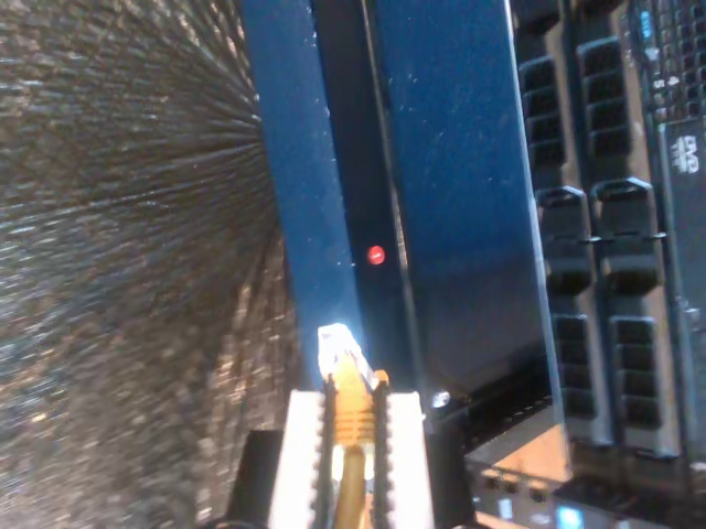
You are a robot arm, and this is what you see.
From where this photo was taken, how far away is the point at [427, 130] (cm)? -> 45.7
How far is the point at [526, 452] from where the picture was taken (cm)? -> 45.6
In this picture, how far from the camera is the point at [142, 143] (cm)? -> 28.4
